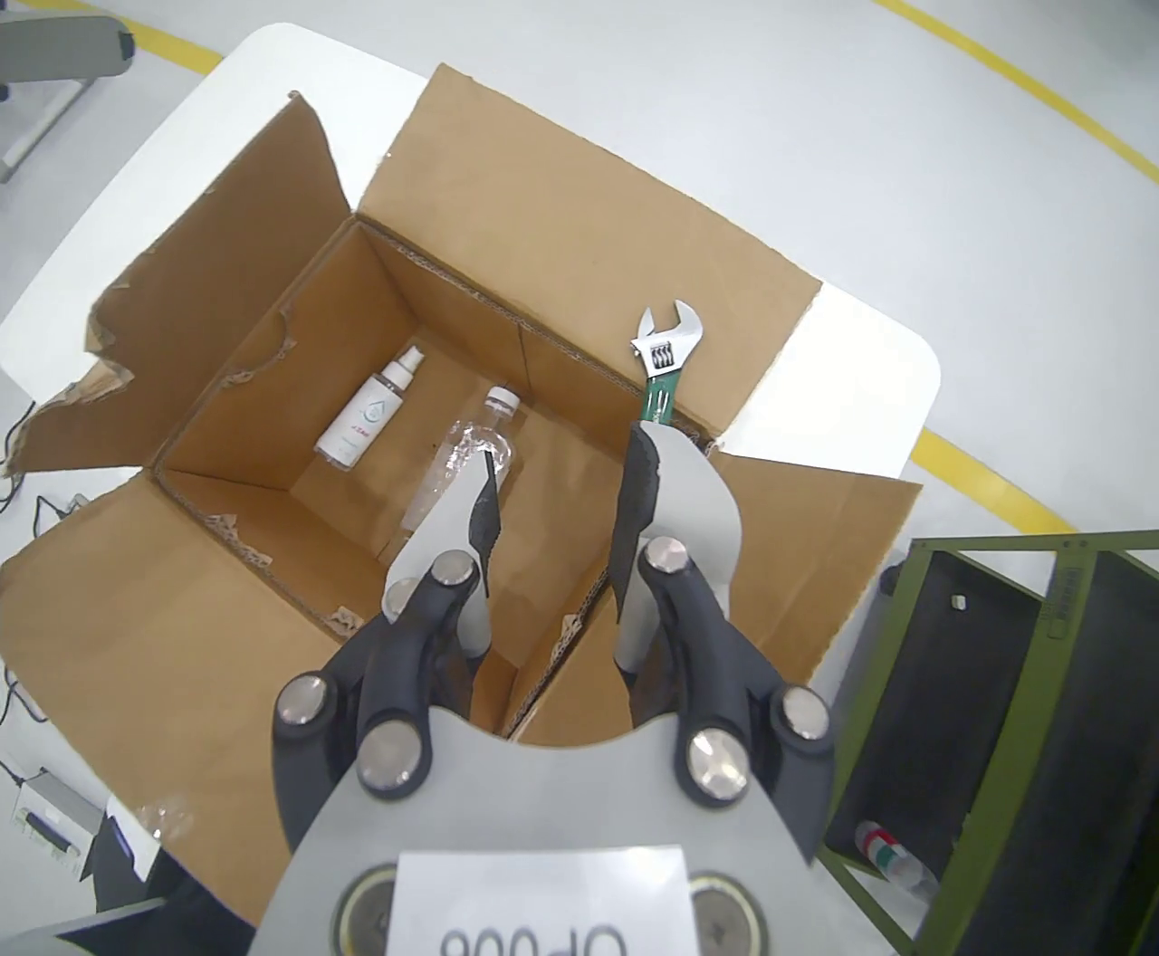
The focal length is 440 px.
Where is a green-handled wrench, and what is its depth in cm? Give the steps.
Pixel: (667, 351)
Edge pixels: (633, 350), (682, 368)
Apparent size = sqrt((682 - 633)**2 + (368 - 350)**2) = 52 px
Actual size ~ 3.2 cm
Distance from the camera = focal length * actual size / apparent size = 440 * 3.2 / 52 = 27.1 cm
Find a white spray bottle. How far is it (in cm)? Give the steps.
Pixel: (370, 413)
Edge pixels: (329, 461), (418, 349)
Apparent size = sqrt((418 - 329)**2 + (461 - 349)**2) = 143 px
Actual size ~ 13.5 cm
Distance from the camera = focal length * actual size / apparent size = 440 * 13.5 / 143 = 41.5 cm
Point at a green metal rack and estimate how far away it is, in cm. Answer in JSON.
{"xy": [998, 690], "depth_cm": 83.8}
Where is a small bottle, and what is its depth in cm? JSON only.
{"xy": [883, 848], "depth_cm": 73.2}
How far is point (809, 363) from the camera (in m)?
0.448
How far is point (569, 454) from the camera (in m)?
0.432
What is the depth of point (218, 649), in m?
0.236
